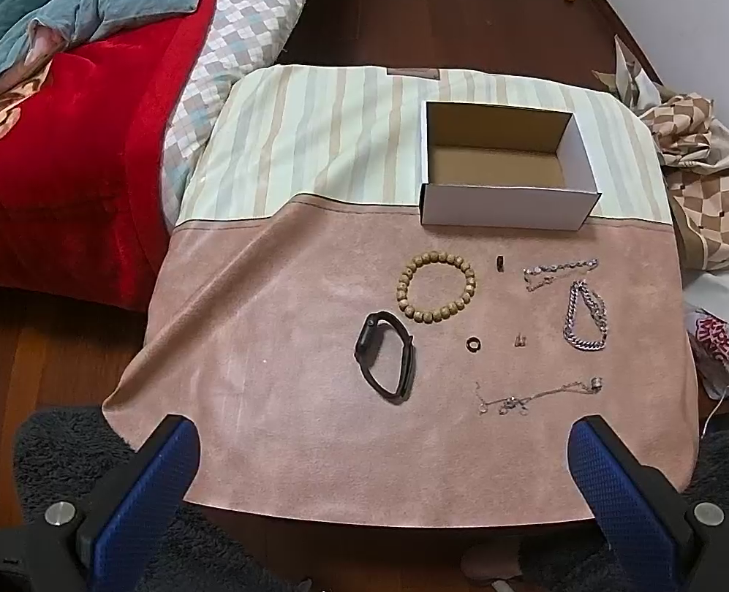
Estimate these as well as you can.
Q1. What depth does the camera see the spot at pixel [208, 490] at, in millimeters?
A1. 363 mm, roughly.

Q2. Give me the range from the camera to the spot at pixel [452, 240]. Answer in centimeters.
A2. Maybe 45.6 cm.

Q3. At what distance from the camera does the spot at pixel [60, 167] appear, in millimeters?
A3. I'd say 491 mm.

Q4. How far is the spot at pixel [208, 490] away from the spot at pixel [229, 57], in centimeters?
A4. Around 58.9 cm.

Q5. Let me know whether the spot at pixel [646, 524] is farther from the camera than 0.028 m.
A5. Yes

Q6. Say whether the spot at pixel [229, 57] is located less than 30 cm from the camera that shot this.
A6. No

